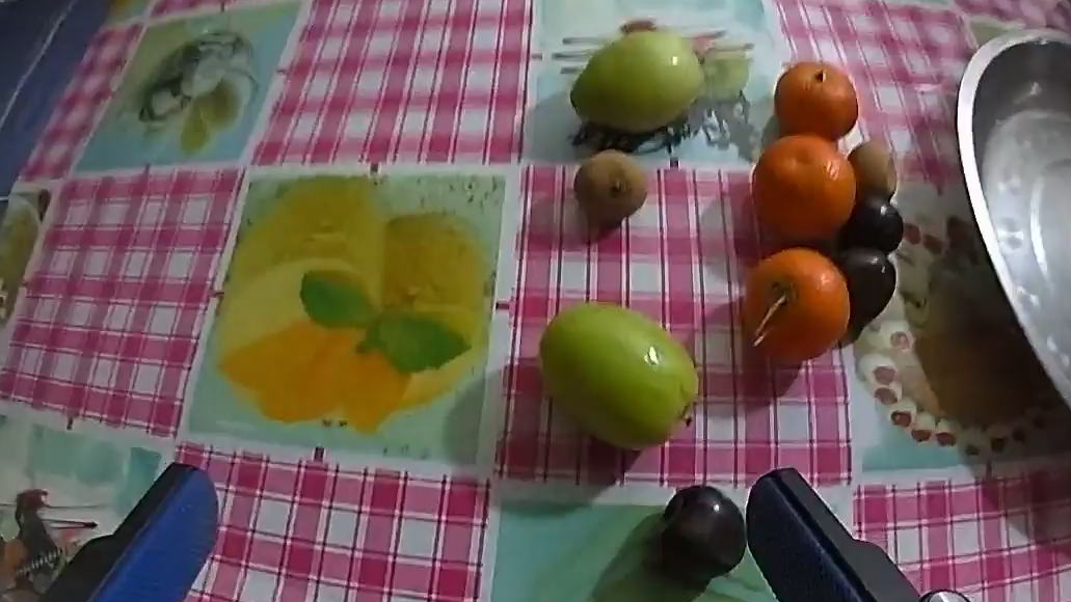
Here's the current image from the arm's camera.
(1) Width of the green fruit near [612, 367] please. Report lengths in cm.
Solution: 4.9
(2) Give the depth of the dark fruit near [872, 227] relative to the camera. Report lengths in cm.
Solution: 20.1
